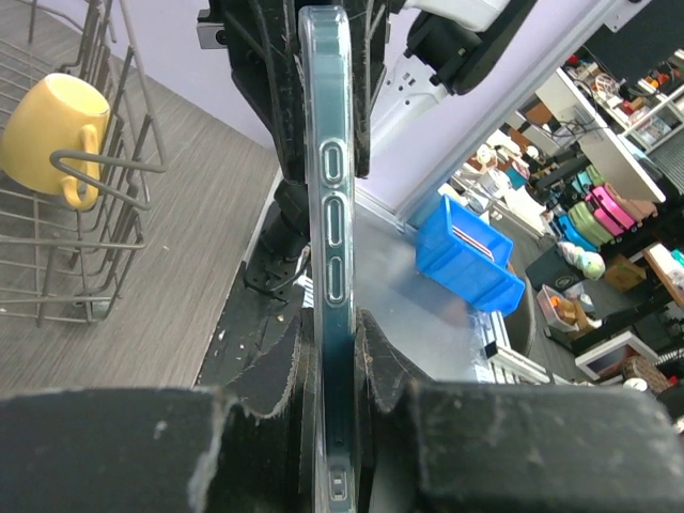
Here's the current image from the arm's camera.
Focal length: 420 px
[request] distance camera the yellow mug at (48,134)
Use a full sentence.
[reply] The yellow mug at (48,134) is at a depth of 39.2 cm.
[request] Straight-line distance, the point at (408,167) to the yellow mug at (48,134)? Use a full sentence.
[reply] distance from the point at (408,167) to the yellow mug at (48,134) is roughly 65.4 cm
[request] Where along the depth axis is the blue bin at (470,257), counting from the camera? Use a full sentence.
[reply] In camera coordinates, the blue bin at (470,257) has a depth of 81.6 cm.
